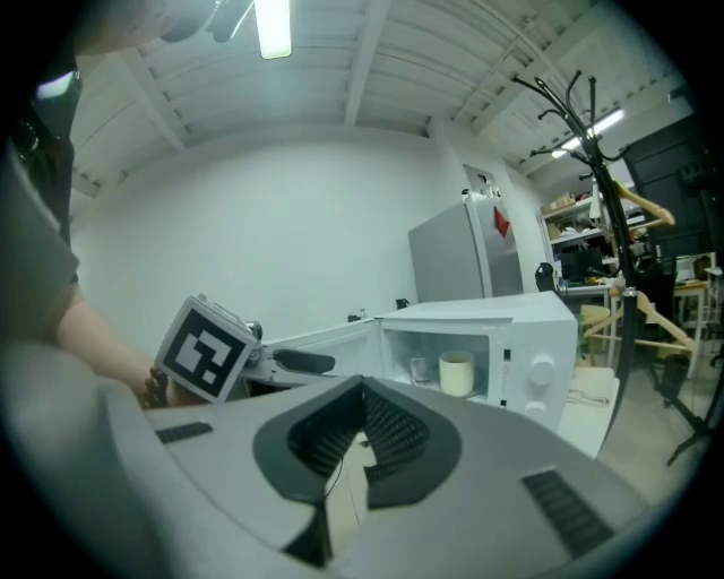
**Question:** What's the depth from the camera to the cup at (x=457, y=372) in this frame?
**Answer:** 32.9 centimetres

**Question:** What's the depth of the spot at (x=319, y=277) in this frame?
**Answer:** 112.6 centimetres

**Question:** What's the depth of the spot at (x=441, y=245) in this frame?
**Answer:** 94.6 centimetres

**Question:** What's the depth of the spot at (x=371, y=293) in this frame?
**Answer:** 119.6 centimetres

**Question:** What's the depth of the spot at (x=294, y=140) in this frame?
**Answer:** 116.7 centimetres

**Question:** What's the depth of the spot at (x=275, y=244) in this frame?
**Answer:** 107.8 centimetres

